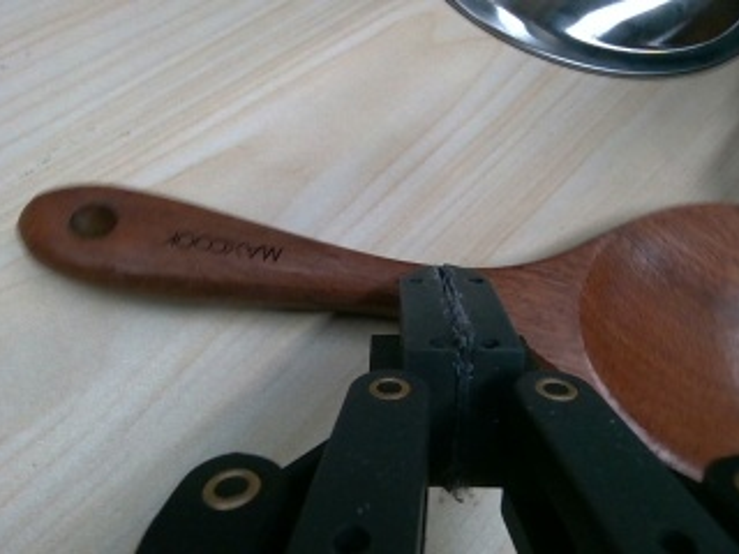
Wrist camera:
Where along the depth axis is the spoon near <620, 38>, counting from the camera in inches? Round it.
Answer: The spoon near <620, 38> sits about 6 in away.
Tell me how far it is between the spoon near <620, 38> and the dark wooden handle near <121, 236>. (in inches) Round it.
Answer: Looks like 6 in.
